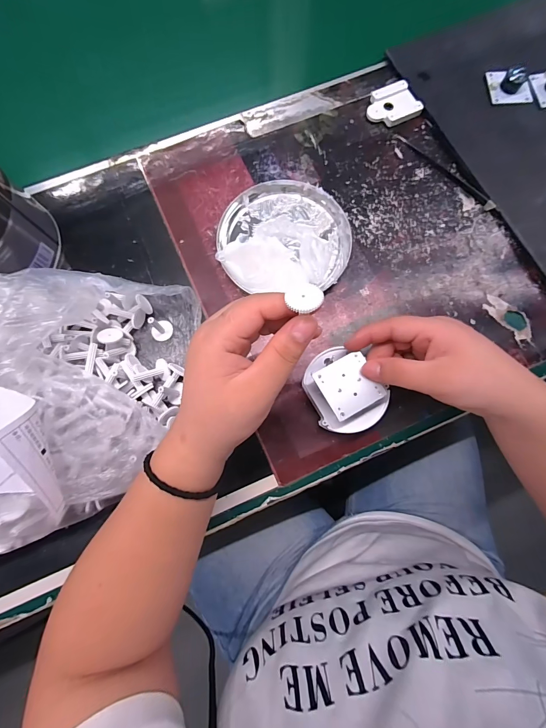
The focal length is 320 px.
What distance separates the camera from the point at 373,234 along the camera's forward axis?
32.7cm

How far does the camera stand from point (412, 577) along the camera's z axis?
0.269 meters

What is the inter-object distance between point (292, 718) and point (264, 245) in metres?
0.334

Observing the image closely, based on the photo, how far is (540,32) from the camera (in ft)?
1.207

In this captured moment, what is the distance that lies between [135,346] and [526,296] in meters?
0.377

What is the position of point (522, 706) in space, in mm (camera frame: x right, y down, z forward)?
(133, 182, 176)

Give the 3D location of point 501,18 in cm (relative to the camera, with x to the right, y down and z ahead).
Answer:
(26.6, -40.3, 36.9)

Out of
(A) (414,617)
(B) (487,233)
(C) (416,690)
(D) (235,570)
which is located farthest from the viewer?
(D) (235,570)

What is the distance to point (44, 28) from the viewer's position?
483mm

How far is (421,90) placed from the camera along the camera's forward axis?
35.3 centimetres

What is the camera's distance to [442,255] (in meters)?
0.321

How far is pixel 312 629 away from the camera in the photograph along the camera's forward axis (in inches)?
9.68

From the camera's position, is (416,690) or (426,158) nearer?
(416,690)

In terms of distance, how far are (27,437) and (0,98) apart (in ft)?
2.030

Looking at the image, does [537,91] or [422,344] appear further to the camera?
[537,91]

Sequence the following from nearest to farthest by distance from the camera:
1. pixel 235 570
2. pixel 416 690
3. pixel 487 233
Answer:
pixel 416 690
pixel 487 233
pixel 235 570

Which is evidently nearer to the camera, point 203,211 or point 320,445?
point 320,445

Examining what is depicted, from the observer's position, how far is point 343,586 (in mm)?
287

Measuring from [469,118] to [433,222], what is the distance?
0.430ft

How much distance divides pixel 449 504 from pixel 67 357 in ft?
1.606

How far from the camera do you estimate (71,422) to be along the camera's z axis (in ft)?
0.820

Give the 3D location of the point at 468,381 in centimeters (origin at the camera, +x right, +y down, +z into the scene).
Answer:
(12.9, 1.1, 21.3)

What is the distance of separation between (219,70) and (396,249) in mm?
694
